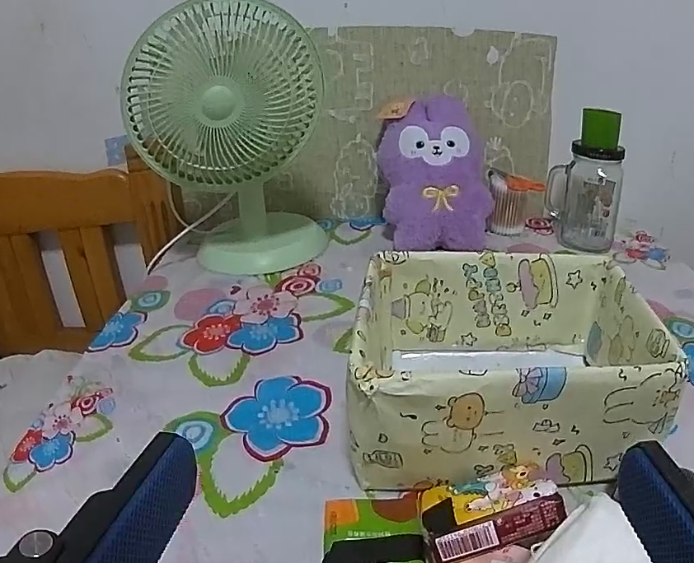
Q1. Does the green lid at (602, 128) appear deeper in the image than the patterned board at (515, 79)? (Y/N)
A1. N.

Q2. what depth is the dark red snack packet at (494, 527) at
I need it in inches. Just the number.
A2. 8.8

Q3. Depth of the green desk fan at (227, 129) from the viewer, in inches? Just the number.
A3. 19.2

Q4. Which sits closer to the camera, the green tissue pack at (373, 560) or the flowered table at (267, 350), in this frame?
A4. green tissue pack

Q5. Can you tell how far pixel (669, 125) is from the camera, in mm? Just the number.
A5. 663

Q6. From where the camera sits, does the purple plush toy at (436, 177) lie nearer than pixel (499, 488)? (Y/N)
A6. N.

